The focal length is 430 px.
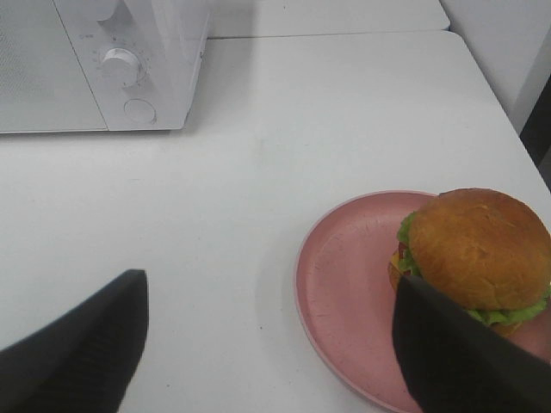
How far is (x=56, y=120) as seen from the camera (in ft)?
1.71

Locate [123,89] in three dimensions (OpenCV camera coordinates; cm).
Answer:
(-17.0, -11.4, 48.5)

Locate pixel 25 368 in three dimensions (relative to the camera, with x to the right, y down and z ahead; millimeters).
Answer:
(-40, 28, 69)

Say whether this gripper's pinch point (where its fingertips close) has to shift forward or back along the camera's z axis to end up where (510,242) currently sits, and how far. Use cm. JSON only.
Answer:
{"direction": "forward", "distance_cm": 17.6}

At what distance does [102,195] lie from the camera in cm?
48.5

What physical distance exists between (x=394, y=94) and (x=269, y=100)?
16.9 centimetres

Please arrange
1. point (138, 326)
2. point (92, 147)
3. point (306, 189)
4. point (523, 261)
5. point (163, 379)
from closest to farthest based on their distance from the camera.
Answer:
point (138, 326), point (523, 261), point (163, 379), point (306, 189), point (92, 147)

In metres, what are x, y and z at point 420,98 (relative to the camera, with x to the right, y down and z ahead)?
(0.192, -0.123, 0.573)

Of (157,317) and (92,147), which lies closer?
(157,317)

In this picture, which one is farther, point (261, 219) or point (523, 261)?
point (261, 219)

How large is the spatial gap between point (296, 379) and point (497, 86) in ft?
1.58

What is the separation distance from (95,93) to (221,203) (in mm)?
193

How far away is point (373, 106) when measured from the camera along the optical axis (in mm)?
568

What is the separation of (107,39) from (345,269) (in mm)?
330

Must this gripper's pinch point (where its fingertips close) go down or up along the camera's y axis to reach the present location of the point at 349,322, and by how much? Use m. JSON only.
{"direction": "down", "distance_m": 0.080}

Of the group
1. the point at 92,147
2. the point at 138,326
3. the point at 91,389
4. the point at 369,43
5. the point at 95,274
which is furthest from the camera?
the point at 369,43

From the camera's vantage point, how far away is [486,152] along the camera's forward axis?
1.644ft

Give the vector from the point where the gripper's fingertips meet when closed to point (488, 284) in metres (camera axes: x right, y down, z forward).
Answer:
(0.143, 0.032, 0.172)

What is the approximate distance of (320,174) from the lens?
491 millimetres

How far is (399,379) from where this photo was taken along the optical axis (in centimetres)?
33.0

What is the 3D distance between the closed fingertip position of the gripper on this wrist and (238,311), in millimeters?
276

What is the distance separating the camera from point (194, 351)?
1.188 ft

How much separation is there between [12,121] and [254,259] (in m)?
0.35

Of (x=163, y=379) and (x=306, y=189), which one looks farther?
(x=306, y=189)

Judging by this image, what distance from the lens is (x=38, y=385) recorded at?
0.210 feet

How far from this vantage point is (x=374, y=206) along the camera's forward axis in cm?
43.3

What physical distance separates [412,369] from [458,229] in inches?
8.82
